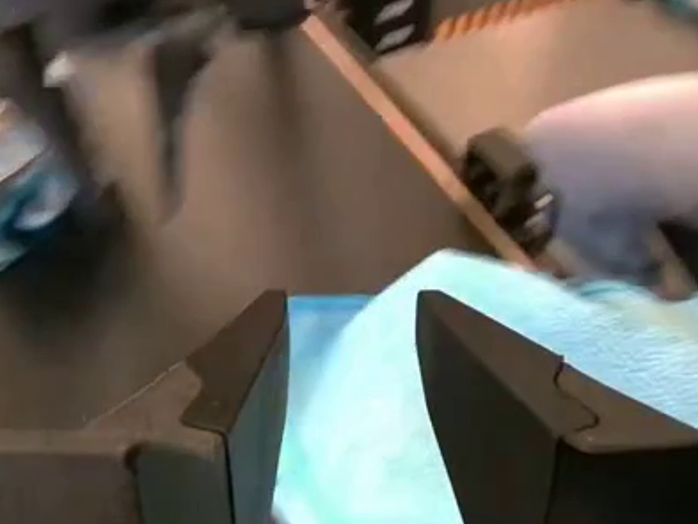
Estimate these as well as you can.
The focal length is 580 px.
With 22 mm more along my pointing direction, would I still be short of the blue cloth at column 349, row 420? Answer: Yes.
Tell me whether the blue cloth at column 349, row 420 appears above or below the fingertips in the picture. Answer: Below.
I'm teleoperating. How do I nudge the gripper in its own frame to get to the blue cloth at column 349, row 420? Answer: 5 mm to the right / 69 mm down / 53 mm forward.
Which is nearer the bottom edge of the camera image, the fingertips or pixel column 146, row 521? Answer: Pixel column 146, row 521.
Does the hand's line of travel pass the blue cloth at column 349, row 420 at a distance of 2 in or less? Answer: No.
